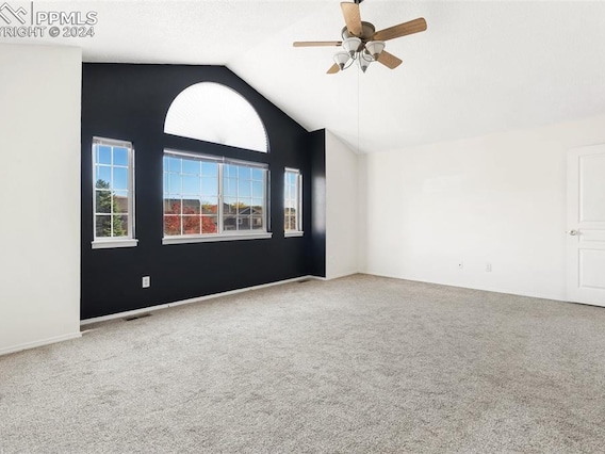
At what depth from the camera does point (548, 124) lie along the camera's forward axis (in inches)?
171

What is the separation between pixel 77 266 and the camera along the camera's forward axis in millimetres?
3032

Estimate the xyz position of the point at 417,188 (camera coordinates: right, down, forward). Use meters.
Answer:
(1.95, -0.66, 5.62)

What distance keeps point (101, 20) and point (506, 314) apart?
486 cm

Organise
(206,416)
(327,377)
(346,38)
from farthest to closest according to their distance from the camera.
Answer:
(346,38)
(327,377)
(206,416)

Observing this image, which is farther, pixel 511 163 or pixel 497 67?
pixel 511 163

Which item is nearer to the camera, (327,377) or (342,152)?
(327,377)

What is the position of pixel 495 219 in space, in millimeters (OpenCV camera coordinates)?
(2817, -115, 4812)

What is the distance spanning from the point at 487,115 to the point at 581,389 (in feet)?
11.6

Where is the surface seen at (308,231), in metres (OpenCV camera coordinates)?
(0.11, 0.09, 5.91)

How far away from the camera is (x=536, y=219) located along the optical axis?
4466 millimetres

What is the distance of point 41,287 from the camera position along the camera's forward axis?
2854mm

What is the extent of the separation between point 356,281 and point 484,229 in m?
2.11

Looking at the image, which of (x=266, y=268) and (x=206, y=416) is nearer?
(x=206, y=416)

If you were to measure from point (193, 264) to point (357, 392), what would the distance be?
290 cm

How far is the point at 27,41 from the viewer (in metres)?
2.73

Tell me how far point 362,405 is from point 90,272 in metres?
3.01

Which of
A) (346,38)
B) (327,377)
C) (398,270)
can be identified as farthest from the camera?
(398,270)

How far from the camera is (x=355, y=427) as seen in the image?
1715mm

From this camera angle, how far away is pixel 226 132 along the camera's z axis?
187 inches

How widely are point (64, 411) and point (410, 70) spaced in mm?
4412

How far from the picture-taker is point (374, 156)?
20.2 ft

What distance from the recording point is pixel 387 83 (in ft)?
13.9
